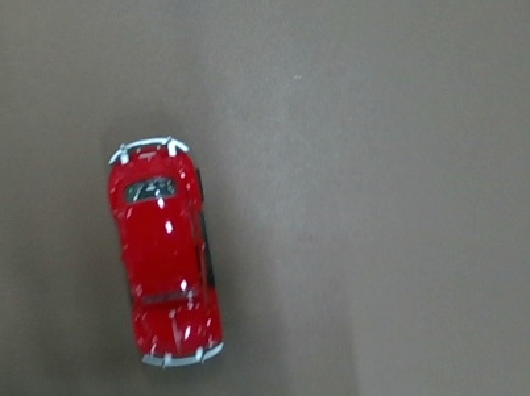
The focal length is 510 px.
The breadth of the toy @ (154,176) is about four centimetres.
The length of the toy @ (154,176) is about eleven centimetres.
